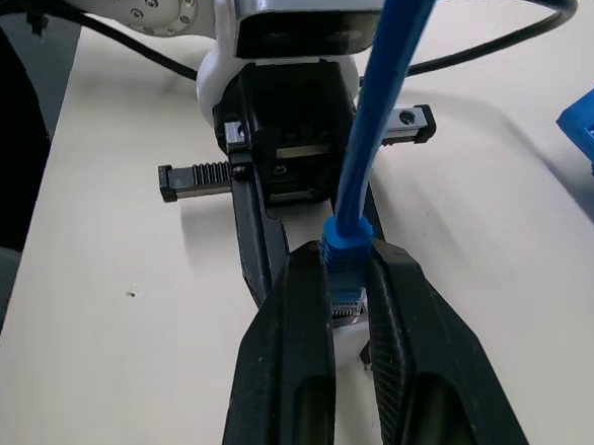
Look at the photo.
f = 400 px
Identify whichever of the spot at pixel (243, 209) and the spot at pixel (127, 254) lies farther from the camera.
=> The spot at pixel (127, 254)
Distance from camera: which is greater, the spot at pixel (139, 261) or the spot at pixel (448, 210)?
=> The spot at pixel (448, 210)
How far from the camera would you say the spot at pixel (187, 253) is, in cm?
=> 17.4 centimetres
What's the depth of the spot at pixel (467, 264) in this frame, in cm?
=> 18.2 centimetres
